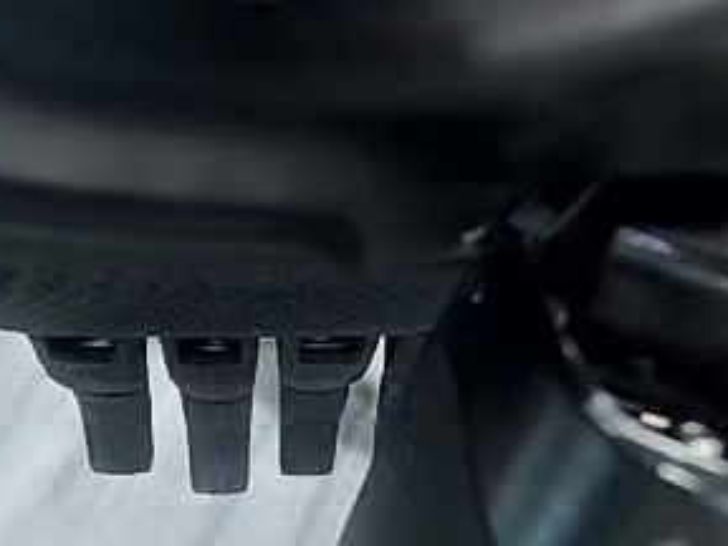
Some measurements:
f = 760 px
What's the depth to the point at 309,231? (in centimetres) 6.6 centimetres
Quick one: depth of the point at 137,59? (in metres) 0.054 metres
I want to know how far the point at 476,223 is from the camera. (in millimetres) 68 millimetres
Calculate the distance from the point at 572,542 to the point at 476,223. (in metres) 0.028 metres
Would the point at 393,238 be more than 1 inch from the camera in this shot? yes
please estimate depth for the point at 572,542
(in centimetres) 6.1 centimetres
